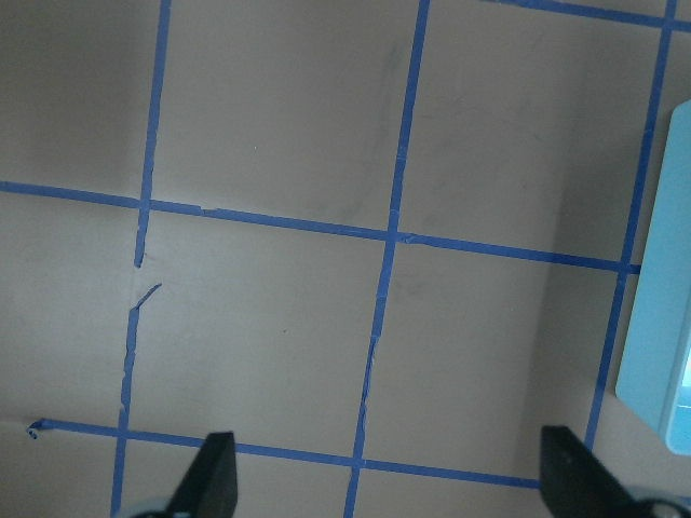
<question>What's the camera's distance to the point at (527,384)?</question>
<answer>Approximately 52.1 centimeters.</answer>
<question>80 centimeters: is the point at (380,116) farther than that from the camera?</question>
<answer>no</answer>
<question>Estimate how far from the lens the point at (159,354) is.</question>
<answer>That's 51.5 centimeters.</answer>
<question>distance camera the point at (584,216)</question>
<answer>That's 50.2 centimeters.</answer>
<question>Please tell me the depth of the point at (524,275) as seen from the camera.</question>
<answer>About 50.9 centimeters.</answer>
<question>camera to the point at (85,208) distance pls</question>
<answer>Maybe 49.9 centimeters.</answer>
